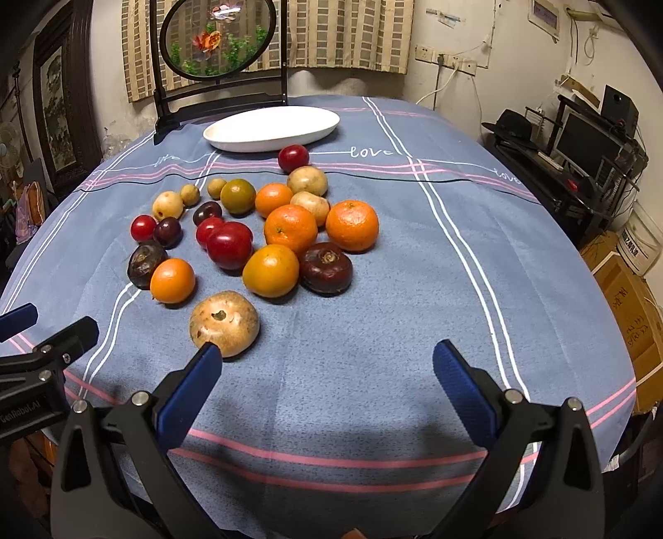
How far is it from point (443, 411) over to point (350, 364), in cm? 6.7 centimetres
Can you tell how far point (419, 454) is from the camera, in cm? 10.5 centimetres
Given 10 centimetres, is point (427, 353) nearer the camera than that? no
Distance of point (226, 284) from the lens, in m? 0.193 metres
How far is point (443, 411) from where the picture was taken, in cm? 12.4 centimetres
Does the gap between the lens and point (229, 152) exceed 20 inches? no
